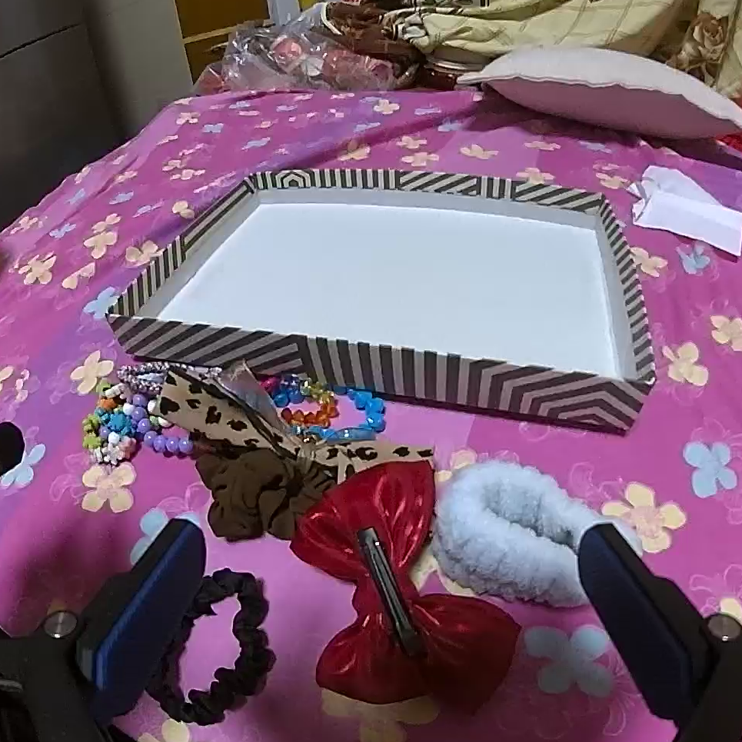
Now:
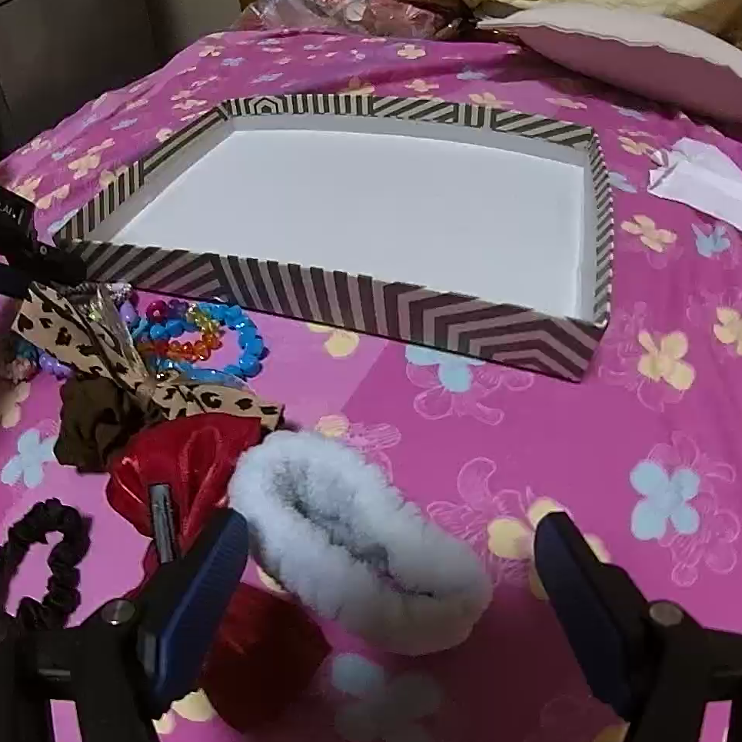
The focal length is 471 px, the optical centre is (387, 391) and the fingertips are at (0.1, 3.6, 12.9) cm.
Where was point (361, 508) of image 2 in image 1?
[550, 506]
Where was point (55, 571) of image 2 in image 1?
[245, 636]
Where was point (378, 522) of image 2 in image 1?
[563, 513]
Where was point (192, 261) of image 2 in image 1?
[275, 342]
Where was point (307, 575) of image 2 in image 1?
[529, 562]
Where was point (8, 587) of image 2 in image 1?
[178, 666]
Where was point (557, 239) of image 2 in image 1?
[584, 302]
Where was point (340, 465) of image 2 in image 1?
[525, 479]
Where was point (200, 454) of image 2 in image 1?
[389, 498]
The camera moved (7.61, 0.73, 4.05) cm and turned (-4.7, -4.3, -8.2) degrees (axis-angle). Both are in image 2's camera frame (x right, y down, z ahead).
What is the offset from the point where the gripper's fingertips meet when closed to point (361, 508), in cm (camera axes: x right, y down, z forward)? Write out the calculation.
In image 1: (550, 506)
Lens distortion: small
With the camera's turn undone = (550, 506) rotated by (4.7, 4.3, 8.2) degrees = (571, 493)
Disparity in x = 571 − 361 = 210 px
Pixels from centre = 571 − 387 = 184 px
Depth = (focal length × move right − pixels from centre × move ahead) ÷ disparity = (471 × 7.61 − 184 × 4.05) ÷ 210 = (3584.31 − 745.2) ÷ 210 = 2839.11 ÷ 210 = 13.5 cm
Right of the camera = (x − centre x) × depth ÷ focal length = (361 − 387) × 13.5 ÷ 471 = -0.7 cm
Down from the camera = (y − centre y) × depth ÷ focal length = (508 − 391) × 13.5 ÷ 471 = 3.4 cm
From the fingertips = (right, down, depth) − fingertips = (-0.7, 3.4, 13.5) − (0.1, 3.6, 12.9) = (-0.8, -0.2, 0.6) cm
Is that point where the fingertips would close? maybe
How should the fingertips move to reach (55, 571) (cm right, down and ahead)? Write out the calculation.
In image 1: (245, 636)
Lens distortion: too large to triangulate
Depth ≈ 14.8 cm
Right of the camera ≈ -13.6 cm
Down from the camera ≈ 7.4 cm
From the fingertips = (right, down, depth) − fingertips = (-13.6, 7.4, 14.8) − (0.1, 3.6, 12.9) = (-13.7, 3.8, 1.9) cm
Is that point where the fingertips would close? no
